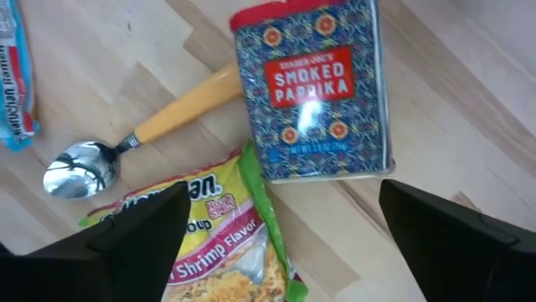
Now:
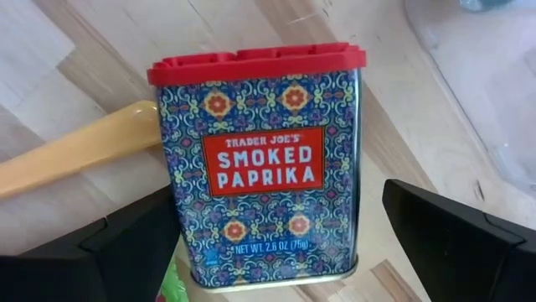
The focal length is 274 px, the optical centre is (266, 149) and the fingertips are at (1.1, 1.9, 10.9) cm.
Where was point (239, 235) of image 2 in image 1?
[293, 138]
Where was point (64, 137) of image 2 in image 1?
[188, 93]
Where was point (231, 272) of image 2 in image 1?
[288, 167]
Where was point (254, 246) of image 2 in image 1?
[304, 147]
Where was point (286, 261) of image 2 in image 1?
[329, 159]
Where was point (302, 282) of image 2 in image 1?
[343, 178]
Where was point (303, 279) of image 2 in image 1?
[344, 175]
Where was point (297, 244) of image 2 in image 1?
[338, 146]
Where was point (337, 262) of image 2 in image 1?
[371, 161]
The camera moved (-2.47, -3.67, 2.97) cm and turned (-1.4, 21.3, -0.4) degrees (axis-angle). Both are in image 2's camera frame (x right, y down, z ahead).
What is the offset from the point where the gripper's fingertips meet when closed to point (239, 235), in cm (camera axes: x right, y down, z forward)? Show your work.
In image 1: (293, 138)
Lens distortion: small
Corrected for the turn = (293, 138) rotated by (1.4, -21.3, 0.4) degrees = (189, 131)
Disparity in y = 131 - 235 = -104 px
Pixels from centre = 131 - 149 = -18 px
Depth = (focal length · move down - pixels from centre · move ahead) / disparity = (274 · (-3.67) - (-18) · 2.97) / (-104) = (-1005.58 - (-53.46)) / (-104) = -952.12 / (-104) = 9.2 cm
Right of the camera = (x - centre x) · depth / focal length = (239 - 266) · 9.2 / 274 = -0.9 cm
Down from the camera = (y - centre y) · depth / focal length = (235 - 149) · 9.2 / 274 = 2.9 cm
From the fingertips = (right, down, depth) - fingertips = (-0.9, 2.9, 9.2) - (1.1, 1.9, 10.9) = (-2.0, 1.0, -1.7) cm
Between the fingers? yes
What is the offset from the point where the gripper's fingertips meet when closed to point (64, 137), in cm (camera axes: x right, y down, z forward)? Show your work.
In image 1: (188, 93)
Lens distortion: small
Corrected for the turn = (188, 93) rotated by (1.4, -21.3, 0.4) degrees = (58, 72)
Disparity in y = 72 - 137 = -65 px
Pixels from centre = 72 - 149 = -77 px
Depth = (focal length · move down - pixels from centre · move ahead) / disparity = (274 · (-3.67) - (-77) · 2.97) / (-65) = (-1005.58 - (-228.69)) / (-65) = -776.89 / (-65) = 12.0 cm
Right of the camera = (x - centre x) · depth / focal length = (64 - 266) · 12.0 / 274 = -8.8 cm
Down from the camera = (y - centre y) · depth / focal length = (137 - 149) · 12.0 / 274 = -0.5 cm
From the fingertips = (right, down, depth) - fingertips = (-8.8, -0.5, 12.0) - (1.1, 1.9, 10.9) = (-9.9, -2.4, 1.1) cm
Between the fingers? no
